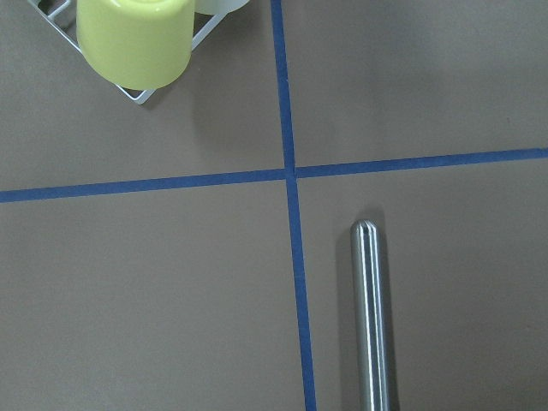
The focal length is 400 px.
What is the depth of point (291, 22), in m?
0.361
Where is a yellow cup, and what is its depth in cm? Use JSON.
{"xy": [135, 42], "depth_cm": 22.6}
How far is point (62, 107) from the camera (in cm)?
35.3
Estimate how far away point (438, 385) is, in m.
0.361
